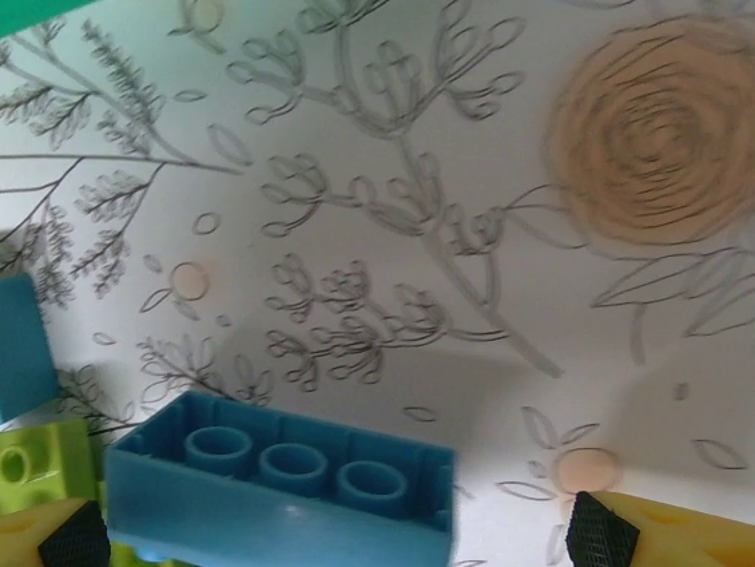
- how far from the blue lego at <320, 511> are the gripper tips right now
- Something like 0.008 m.
